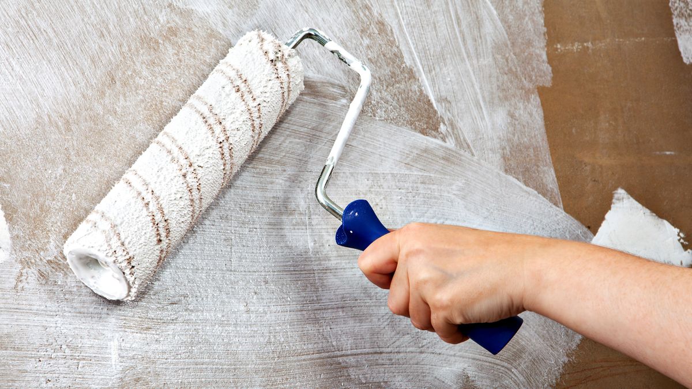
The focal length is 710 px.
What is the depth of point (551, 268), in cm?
40.6
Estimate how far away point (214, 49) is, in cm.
53.0
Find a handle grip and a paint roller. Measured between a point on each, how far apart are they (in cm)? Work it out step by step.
Handle grip: at (373, 229), depth ≈ 45.4 cm
Paint roller: at (212, 163), depth ≈ 48.6 cm
Gap in the image plane ≈ 11.8 cm
Depth gap = 48.6 − 45.4 = 3.2 cm
Total distance = √(gap in the image plane² + depth gap²) = √(11.8² + 3.2²) = 12.2 cm
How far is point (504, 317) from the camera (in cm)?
42.6
